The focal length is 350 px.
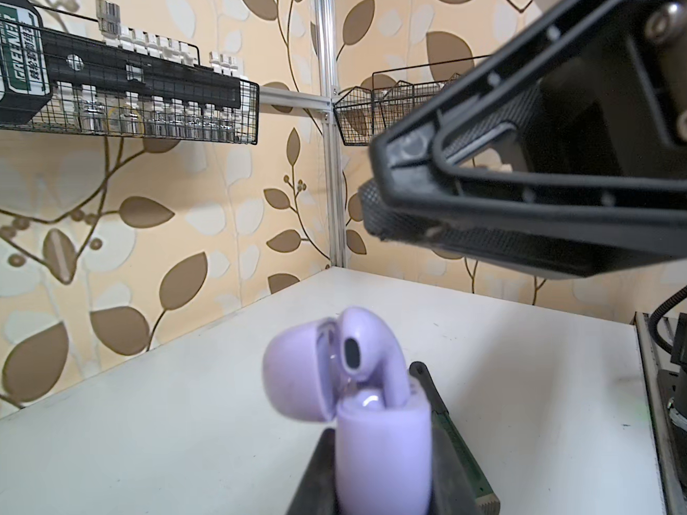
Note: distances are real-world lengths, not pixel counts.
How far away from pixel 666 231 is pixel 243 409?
0.485 meters

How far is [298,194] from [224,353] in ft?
1.414

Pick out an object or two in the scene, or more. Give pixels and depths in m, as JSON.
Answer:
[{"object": "lilac case", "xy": [381, 478], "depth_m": 0.063}, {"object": "tall earbud", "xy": [360, 350], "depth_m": 0.074}]

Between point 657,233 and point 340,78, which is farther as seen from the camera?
point 340,78

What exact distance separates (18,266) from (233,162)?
0.366m

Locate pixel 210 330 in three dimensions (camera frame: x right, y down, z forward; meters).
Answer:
(-0.242, 0.126, 0.686)

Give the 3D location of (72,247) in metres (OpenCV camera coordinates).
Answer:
(-0.394, -0.015, 0.564)

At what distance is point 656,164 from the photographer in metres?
0.070

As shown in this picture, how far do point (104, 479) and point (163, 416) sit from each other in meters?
0.087

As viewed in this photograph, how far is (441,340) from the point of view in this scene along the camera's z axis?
0.579 m

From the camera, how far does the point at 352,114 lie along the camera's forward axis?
88.4 cm

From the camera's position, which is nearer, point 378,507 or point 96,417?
point 378,507

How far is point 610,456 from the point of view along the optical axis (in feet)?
1.112

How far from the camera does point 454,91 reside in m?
0.073

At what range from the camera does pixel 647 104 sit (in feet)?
0.225

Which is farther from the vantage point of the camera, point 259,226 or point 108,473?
point 259,226

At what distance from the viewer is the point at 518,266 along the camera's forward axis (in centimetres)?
10.5

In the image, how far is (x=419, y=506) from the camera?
62mm
